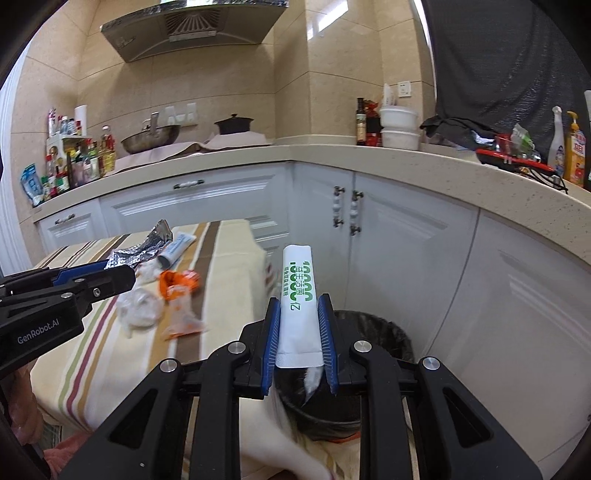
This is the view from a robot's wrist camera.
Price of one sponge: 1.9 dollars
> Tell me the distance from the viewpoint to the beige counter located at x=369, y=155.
17.0 inches from the camera.
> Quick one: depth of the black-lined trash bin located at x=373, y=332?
17.9 inches from the camera.
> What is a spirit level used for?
It is used to check whether a surface is perfectly horizontal or vertical.
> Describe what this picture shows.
A gripper holds a white and green tube in a kitchen with white cabinets, a curved countertop and a table covered with a striped cloth.
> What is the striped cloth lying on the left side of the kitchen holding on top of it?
Crumpled wrappers and small packages, including a silvery one and an orange one, are on the cloth.
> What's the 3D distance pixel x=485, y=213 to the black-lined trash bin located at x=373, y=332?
Approximately 13.1 inches.
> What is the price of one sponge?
1.9 dollars
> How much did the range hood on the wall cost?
Can't tell from the photo.
